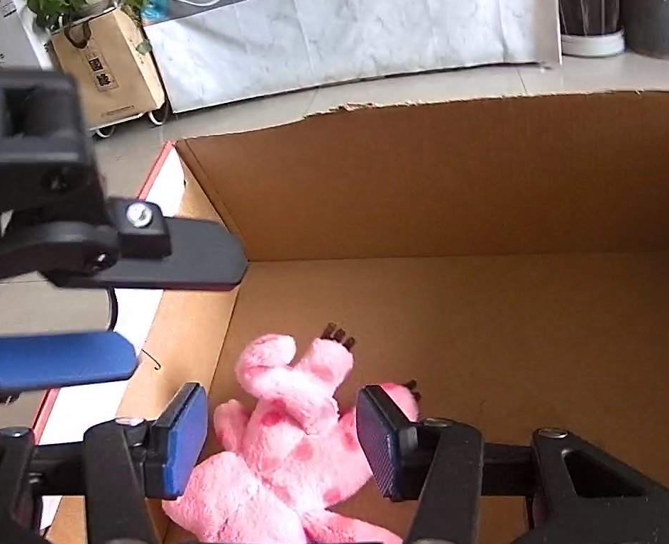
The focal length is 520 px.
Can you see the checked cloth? No
Give a pixel on the marble-patterned cloth, and its distance along the optical axis in cm. If something is missing from the image, reply 'skip'. 346,15, 132.6 cm
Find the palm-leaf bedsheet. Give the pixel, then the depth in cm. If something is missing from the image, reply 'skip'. skip
